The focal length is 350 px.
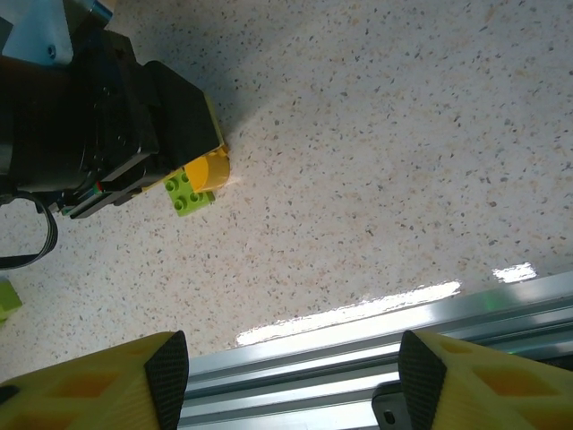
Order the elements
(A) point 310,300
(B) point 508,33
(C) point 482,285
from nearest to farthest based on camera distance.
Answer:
(B) point 508,33, (C) point 482,285, (A) point 310,300

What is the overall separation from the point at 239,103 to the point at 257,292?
0.143 metres

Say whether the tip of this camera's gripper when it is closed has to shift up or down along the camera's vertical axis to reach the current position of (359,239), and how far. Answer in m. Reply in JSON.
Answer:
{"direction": "up", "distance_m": 0.020}

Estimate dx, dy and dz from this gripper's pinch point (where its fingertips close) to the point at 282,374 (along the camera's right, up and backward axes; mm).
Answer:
(-6, -91, -190)

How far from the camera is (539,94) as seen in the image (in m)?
0.197

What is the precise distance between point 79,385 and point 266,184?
0.652ft

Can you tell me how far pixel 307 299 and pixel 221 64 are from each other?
185mm

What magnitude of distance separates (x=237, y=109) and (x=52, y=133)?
13.8 centimetres

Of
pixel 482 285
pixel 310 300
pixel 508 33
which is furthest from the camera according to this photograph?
pixel 310 300

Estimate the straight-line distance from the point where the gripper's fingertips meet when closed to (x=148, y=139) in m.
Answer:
0.106

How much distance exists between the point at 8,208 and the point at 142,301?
179 millimetres

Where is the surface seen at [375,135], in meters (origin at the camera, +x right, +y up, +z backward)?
(0.057, 0.054, -0.229)

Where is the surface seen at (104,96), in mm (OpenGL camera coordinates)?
(-80, 53, -151)

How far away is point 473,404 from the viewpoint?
5.8 cm

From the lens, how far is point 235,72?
25.3 centimetres

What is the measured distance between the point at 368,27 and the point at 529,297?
197 millimetres

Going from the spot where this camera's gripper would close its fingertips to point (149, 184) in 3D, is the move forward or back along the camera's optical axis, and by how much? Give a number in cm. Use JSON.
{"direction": "forward", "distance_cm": 8.5}

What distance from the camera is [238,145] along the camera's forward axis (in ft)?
0.855

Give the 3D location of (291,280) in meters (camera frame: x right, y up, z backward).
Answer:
(0.003, -0.047, -0.263)

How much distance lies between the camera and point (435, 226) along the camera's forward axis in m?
0.225

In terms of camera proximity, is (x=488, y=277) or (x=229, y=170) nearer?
(x=488, y=277)

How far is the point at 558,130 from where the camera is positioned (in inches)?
7.74

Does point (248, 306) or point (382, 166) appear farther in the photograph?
point (248, 306)

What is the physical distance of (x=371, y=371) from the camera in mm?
258

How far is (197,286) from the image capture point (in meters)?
0.291

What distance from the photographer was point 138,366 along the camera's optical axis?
7.0 cm
